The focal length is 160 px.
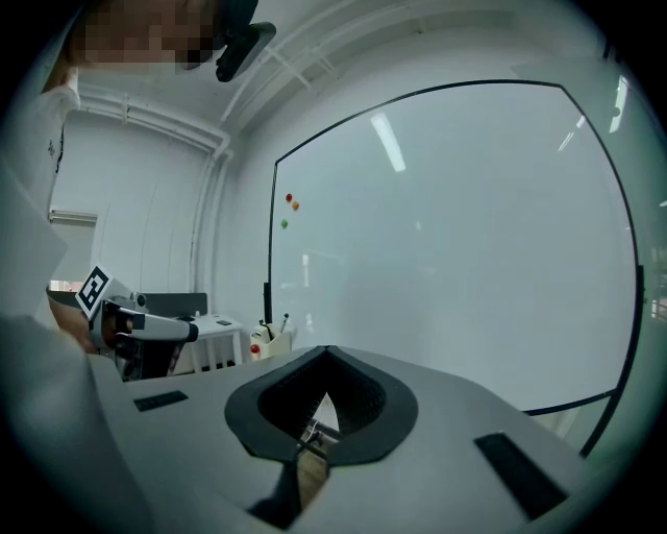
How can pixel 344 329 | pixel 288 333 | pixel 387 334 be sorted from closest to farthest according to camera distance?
1. pixel 387 334
2. pixel 344 329
3. pixel 288 333

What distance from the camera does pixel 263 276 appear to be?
1.339 m

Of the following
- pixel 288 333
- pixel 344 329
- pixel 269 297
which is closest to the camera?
pixel 344 329

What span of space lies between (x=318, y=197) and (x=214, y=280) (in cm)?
185.6

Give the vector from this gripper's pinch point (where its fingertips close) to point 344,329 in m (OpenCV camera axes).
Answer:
(0.041, 0.113, 0.307)

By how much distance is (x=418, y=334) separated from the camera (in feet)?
1.011

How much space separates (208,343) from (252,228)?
1423 millimetres

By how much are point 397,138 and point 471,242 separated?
336mm

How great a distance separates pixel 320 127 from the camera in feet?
3.540

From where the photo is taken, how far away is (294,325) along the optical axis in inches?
20.68

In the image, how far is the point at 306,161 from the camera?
0.541m

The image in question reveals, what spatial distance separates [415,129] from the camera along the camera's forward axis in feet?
1.040

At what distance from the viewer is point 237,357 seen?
1.264 meters

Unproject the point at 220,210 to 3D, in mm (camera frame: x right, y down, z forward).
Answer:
(-1464, -760, 1755)

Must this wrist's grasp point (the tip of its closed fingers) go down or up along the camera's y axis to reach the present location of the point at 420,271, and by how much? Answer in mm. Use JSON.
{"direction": "up", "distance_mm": 45}

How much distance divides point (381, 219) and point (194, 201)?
216.8 centimetres

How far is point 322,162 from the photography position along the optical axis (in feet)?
1.618

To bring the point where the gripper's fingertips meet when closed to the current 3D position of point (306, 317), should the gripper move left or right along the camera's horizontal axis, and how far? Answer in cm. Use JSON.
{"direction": "left", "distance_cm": 7.4}

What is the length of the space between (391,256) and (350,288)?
13.3 centimetres

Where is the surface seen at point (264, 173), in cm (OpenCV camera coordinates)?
(-73.9, -102.8, 149.6)

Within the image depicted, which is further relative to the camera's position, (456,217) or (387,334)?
(387,334)

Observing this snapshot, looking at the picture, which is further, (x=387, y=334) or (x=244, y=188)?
(x=244, y=188)

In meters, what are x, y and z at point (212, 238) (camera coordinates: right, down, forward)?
(-1.436, -0.356, 1.612)

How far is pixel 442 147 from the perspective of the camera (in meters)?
0.282

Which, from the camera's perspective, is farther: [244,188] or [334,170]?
[244,188]

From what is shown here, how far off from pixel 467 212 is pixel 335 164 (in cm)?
40.6

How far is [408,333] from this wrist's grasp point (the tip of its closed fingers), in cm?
29.4
